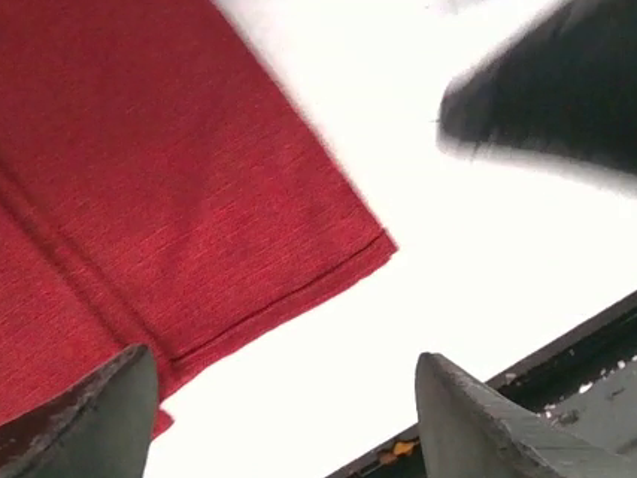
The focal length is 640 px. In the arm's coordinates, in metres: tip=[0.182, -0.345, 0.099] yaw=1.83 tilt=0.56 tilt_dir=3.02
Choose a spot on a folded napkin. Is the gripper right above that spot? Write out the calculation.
Folded napkin: at (26, 157)
Spot straight below the gripper: (227, 258)
Gap right in the picture ≈ -0.062 m
Gap up in the picture ≈ 0.039 m
Picture right, in the arm's axes = (cos(yaw), sin(yaw)) = (cos(1.83), sin(1.83)) = (-0.256, 0.967)
Picture up, in the arm's axes = (-sin(yaw), cos(yaw)) = (-0.967, -0.256)
Move = gap right × picture right + gap up × picture up = -0.062 × (-0.256, 0.967) + 0.039 × (-0.967, -0.256) = (-0.022, -0.070) m
Target = tip + move = (0.182, -0.345) + (-0.022, -0.070) = (0.160, -0.415) m
Length of the move = √((-0.022)² + (-0.070)²) = 0.073 m
Lined up (within 0.02 m)? 0.073 ≥ 0.02, so no
